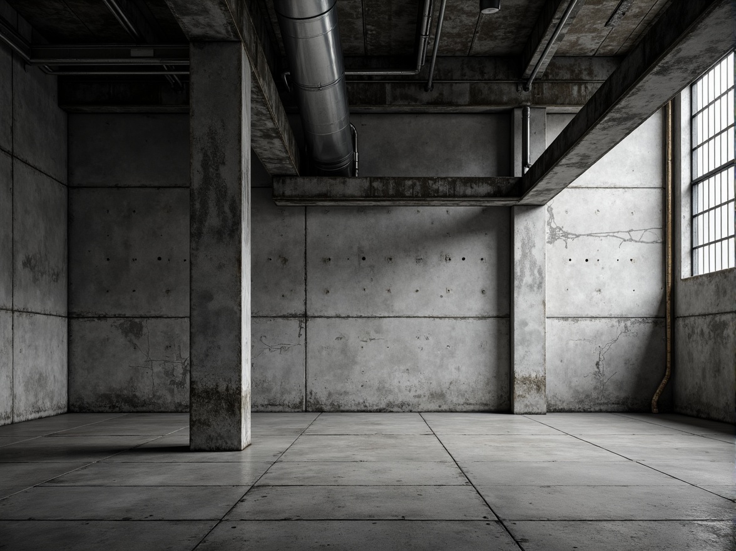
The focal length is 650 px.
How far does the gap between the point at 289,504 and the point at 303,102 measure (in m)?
6.49

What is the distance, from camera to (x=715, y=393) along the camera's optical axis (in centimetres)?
1209

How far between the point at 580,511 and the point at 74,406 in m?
11.4

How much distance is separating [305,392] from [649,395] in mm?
7233

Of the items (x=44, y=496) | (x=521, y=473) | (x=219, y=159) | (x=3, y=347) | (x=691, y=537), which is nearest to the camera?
(x=691, y=537)

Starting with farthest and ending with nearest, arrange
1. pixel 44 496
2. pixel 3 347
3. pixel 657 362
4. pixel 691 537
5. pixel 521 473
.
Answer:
pixel 657 362
pixel 3 347
pixel 521 473
pixel 44 496
pixel 691 537

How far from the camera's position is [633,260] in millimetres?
13789

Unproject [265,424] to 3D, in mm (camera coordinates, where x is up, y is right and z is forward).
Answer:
(-2555, -1762, 11125)

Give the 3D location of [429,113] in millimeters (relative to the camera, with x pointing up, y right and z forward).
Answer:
(3465, 1307, 13922)

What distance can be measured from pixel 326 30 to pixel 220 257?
3.14 m

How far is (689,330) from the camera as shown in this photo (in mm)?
13062

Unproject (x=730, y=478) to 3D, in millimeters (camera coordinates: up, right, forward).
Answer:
(-2015, 3610, 6469)

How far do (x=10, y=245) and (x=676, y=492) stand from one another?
35.6ft

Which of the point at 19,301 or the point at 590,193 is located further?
the point at 590,193

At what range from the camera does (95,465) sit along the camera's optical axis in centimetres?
716

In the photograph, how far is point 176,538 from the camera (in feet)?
14.6

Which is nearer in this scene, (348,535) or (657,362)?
(348,535)

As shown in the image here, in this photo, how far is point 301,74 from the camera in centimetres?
914

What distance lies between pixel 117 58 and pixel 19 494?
24.2 feet

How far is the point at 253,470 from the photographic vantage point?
6812 millimetres

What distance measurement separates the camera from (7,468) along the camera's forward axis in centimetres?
700

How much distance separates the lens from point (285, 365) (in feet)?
44.4

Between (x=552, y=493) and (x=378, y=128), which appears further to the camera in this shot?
(x=378, y=128)
